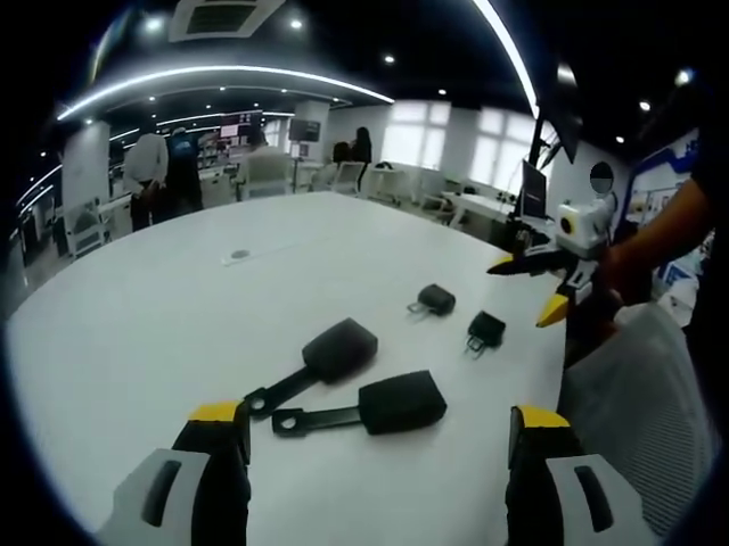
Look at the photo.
### Find the depth of the point at (431, 165). Use m. A rough figure will do.
~4.4 meters

### In this photo, does the point at (210, 192) lie less than 3.4 meters from the point the shot was taken from?
Yes

### distance from camera to the point at (219, 328) (m)? A rough figure will do.
~0.3 meters

